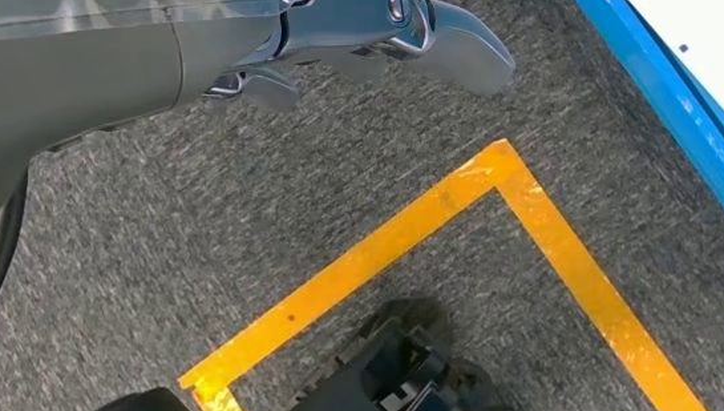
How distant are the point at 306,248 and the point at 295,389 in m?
0.09

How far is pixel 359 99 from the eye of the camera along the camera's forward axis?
393mm

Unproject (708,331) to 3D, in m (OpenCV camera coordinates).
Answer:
(0.207, 0.075, 0.339)

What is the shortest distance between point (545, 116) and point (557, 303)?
12.0 centimetres

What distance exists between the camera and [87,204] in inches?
16.37

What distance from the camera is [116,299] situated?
402mm

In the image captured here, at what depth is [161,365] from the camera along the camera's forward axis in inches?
15.39

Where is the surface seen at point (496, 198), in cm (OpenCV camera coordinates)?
(8.7, -0.4, 37.0)

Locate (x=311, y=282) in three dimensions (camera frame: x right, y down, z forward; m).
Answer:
(-0.033, 0.051, 0.382)

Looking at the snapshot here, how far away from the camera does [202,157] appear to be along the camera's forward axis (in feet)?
1.33

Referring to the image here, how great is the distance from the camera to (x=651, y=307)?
34.5 cm

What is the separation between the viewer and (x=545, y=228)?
0.36m

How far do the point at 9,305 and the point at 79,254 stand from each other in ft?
0.21

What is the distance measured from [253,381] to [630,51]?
0.29m

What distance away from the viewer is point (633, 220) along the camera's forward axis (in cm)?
35.3

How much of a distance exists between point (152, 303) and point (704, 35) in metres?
0.36

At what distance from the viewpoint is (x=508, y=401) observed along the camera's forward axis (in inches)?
13.89

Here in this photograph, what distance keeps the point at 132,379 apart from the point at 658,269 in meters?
0.35
